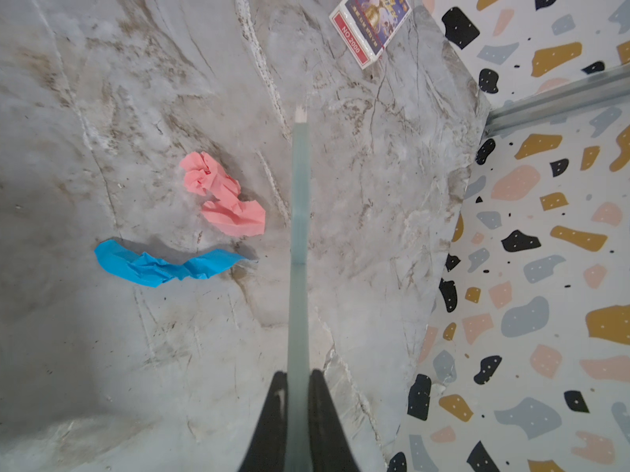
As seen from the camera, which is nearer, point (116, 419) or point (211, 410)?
point (116, 419)

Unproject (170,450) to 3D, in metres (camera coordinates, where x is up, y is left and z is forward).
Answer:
(-0.153, 0.110, 0.196)

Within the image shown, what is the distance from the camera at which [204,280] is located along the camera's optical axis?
0.677 feet

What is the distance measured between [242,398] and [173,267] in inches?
4.88

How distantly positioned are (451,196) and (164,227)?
36.3 cm

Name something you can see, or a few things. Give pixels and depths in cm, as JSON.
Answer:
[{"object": "crumpled pink wad", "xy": [224, 196], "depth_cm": 20.3}, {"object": "bright blue strip", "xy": [165, 267], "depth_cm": 18.1}]

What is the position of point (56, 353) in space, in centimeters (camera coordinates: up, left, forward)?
(-7.0, 16.4, 15.8)

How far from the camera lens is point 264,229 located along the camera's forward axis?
0.225 metres

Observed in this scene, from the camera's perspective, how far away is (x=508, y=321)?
36.6 centimetres

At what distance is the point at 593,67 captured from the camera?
370 millimetres

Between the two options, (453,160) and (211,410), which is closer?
(211,410)

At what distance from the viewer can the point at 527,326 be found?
34.9 centimetres

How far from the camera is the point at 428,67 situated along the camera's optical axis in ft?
1.152

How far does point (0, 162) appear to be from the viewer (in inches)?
5.57

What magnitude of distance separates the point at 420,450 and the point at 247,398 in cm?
28.7

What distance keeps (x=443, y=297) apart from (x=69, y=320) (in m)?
0.458

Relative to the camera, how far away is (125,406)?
179 millimetres

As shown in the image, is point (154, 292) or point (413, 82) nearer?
point (154, 292)
